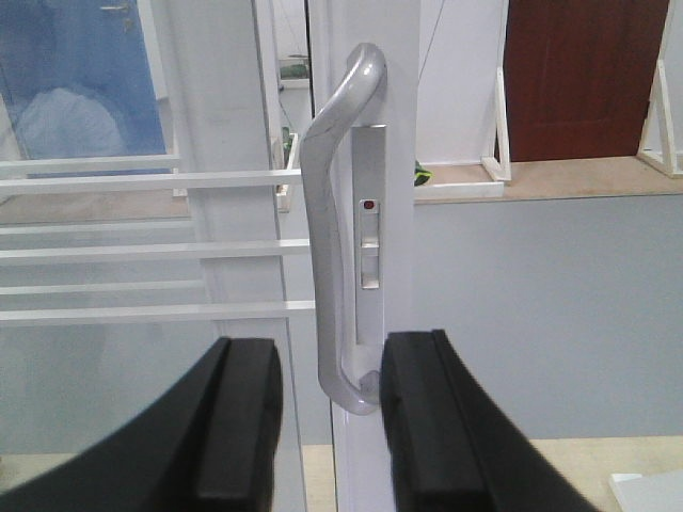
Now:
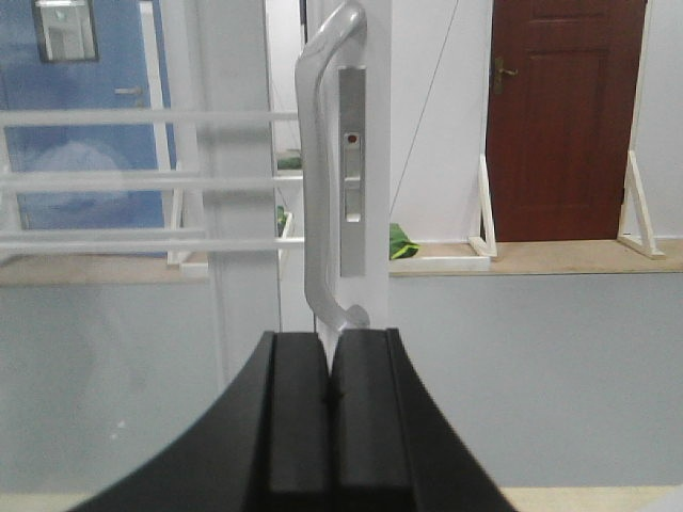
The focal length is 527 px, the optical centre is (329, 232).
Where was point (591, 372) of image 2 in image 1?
[604, 310]
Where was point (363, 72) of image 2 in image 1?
[382, 130]
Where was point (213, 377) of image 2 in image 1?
hidden
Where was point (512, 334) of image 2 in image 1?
[525, 268]
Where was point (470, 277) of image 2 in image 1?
[482, 203]
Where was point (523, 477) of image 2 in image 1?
[532, 425]
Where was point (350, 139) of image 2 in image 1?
[366, 205]
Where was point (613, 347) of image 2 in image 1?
[627, 281]
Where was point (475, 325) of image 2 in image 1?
[487, 259]
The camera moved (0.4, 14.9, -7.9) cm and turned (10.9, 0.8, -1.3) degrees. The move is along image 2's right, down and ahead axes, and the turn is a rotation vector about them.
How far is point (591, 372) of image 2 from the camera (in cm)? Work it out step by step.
In image 1: (604, 310)
Lens distortion: small
Without the rotation = (604, 310) rotated by (-10.9, -0.8, 1.3) degrees = (605, 422)
Shift in y = 422 − 372 = 50 px
Pixels from centre = 422 − 232 = 190 px
Depth = (focal length × move down − pixels from centre × move ahead) ÷ shift = (527 × 14.9 − 190 × (-7.9)) ÷ 50 = (7852.3 − (-1501)) ÷ 50 = 9353.3 ÷ 50 = 187.1 cm
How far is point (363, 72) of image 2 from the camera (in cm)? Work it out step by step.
In image 1: (382, 130)
Lens distortion: small
Without the rotation = (382, 130) rotated by (-10.9, -0.8, 1.3) degrees = (375, 233)
Shift in y = 233 − 72 = 161 px
Pixels from centre = 233 − 232 = 1 px
Depth = (focal length × move down − pixels from centre × move ahead) ÷ shift = (527 × 14.9 − 1 × (-7.9)) ÷ 161 = (7852.3 − (-7.9)) ÷ 161 = 7860.2 ÷ 161 = 48.8 cm
